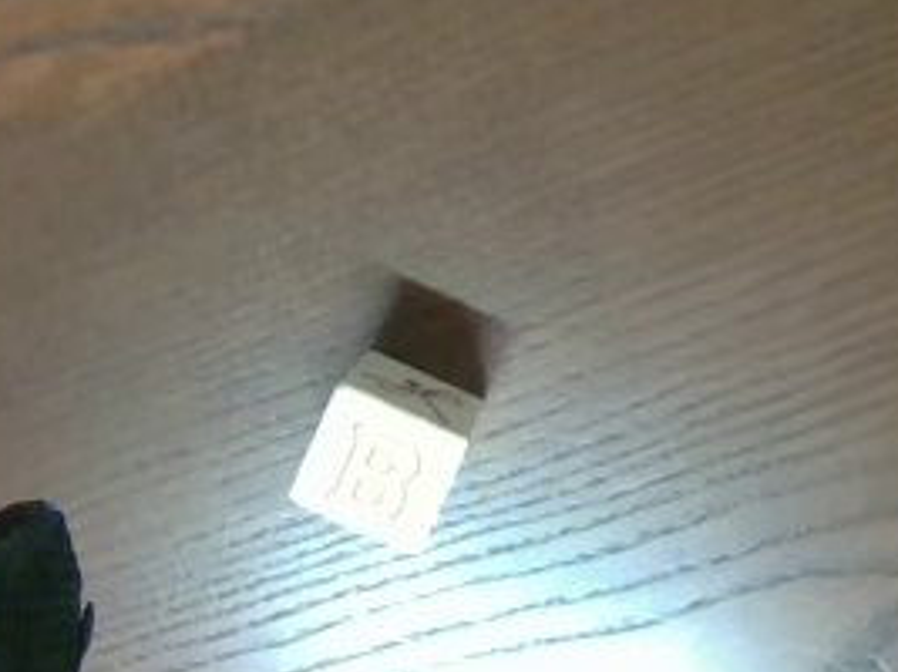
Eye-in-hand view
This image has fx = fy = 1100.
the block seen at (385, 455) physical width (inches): 1.2
